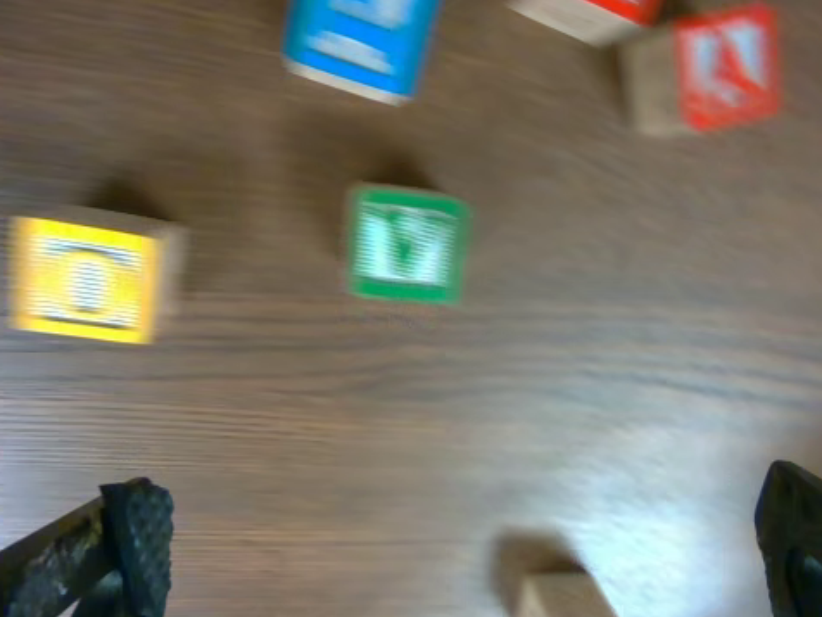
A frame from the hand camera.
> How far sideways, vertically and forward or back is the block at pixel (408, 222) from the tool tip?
Head 1.0 cm left, 2.5 cm up and 8.2 cm forward.
